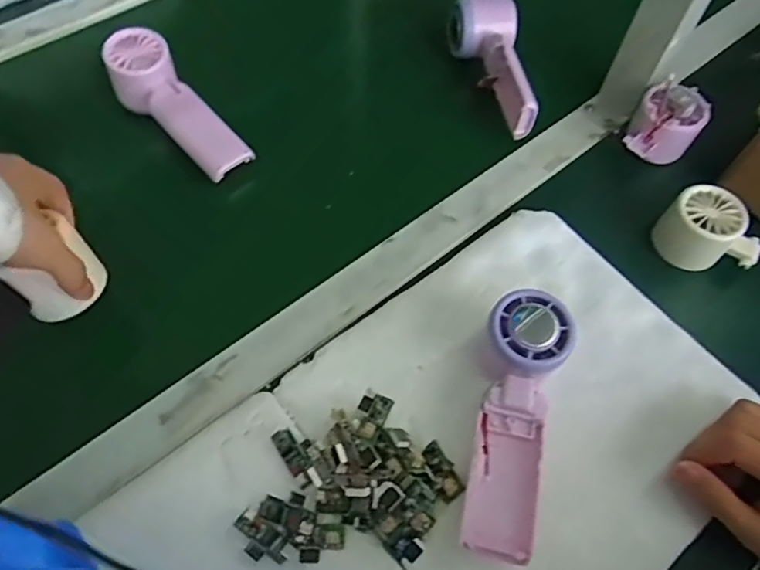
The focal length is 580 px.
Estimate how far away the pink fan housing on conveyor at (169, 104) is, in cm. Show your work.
Opposite edges: (112, 33), (224, 176)
Real span ≈ 16.3 cm
Span in the image = √((224 - 112)² + (176 - 33)²) = 182 px
Distance from the camera = focal length × real span / span in the image = 580 × 16.3 / 182 = 51.9 cm
